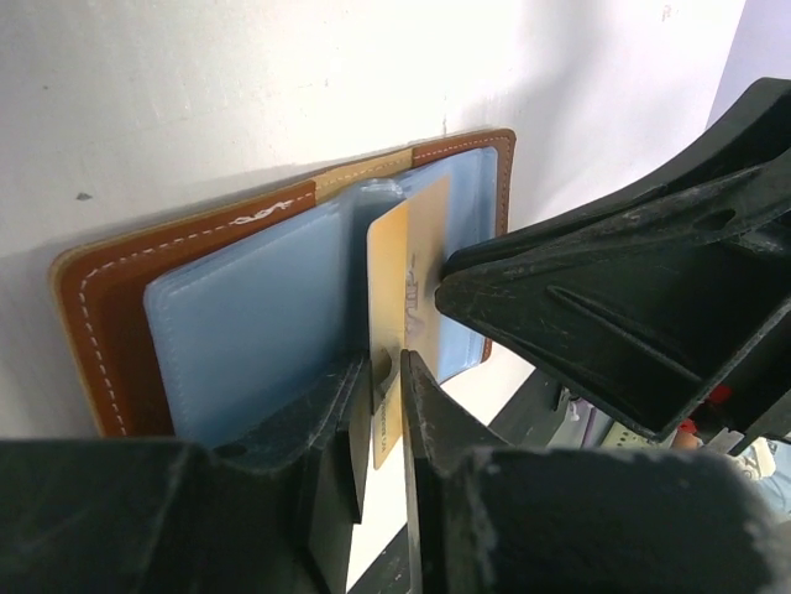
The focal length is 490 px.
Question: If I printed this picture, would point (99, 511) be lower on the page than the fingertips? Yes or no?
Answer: Yes.

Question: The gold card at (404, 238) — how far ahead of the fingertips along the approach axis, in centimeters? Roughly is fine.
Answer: Roughly 2cm.

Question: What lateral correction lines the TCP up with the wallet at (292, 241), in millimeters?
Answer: 20mm to the left, approximately.

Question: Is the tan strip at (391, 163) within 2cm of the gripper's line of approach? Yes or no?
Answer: no

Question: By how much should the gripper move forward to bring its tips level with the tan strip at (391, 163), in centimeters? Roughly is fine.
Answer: Looks like 4cm.

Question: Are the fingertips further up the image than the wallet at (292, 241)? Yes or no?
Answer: No.

